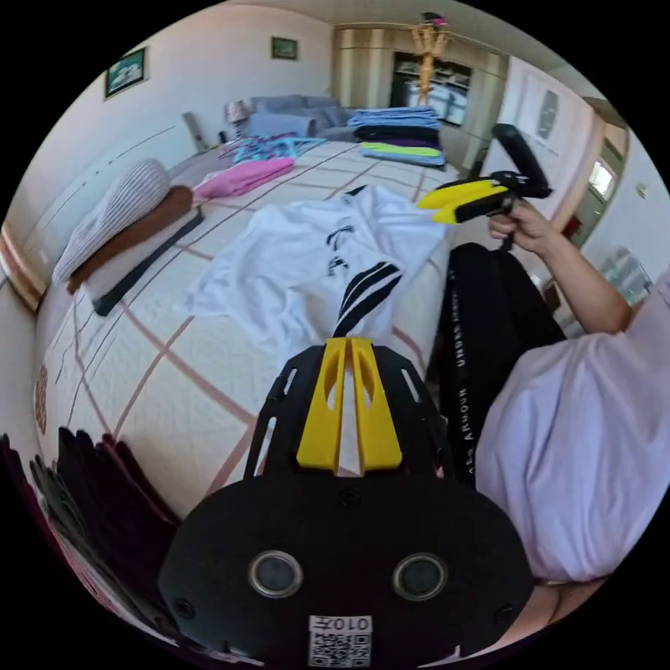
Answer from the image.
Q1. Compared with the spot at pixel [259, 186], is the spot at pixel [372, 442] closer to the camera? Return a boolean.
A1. true

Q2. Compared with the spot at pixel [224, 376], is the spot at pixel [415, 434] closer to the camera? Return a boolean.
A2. true

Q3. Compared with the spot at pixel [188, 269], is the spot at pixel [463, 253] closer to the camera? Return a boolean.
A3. false

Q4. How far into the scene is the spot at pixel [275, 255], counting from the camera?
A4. 34.9 cm

